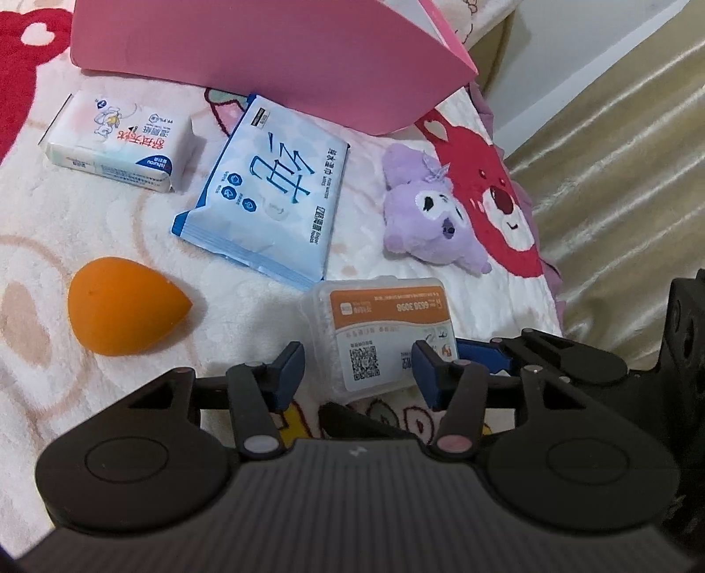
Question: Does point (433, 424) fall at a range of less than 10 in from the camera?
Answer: Yep.

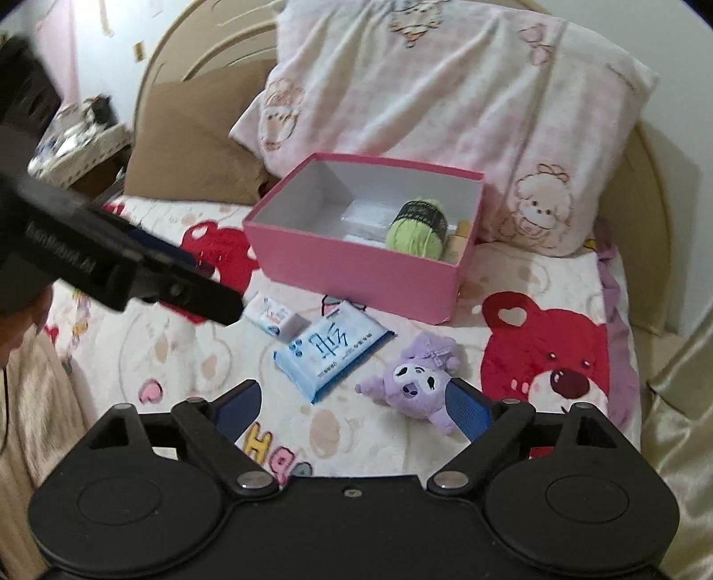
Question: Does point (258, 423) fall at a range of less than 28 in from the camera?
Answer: Yep.

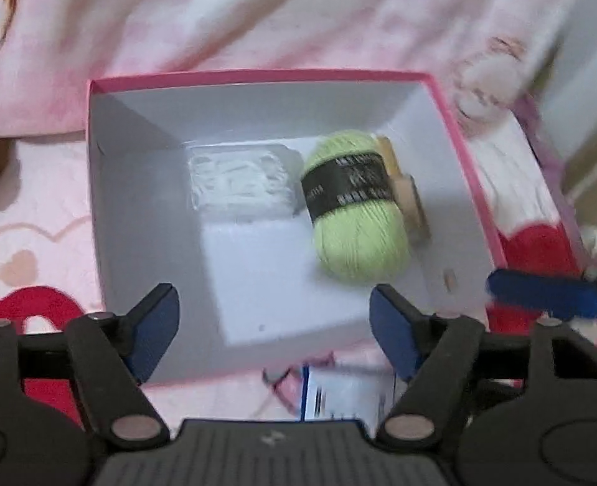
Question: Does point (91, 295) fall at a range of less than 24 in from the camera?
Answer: Yep.

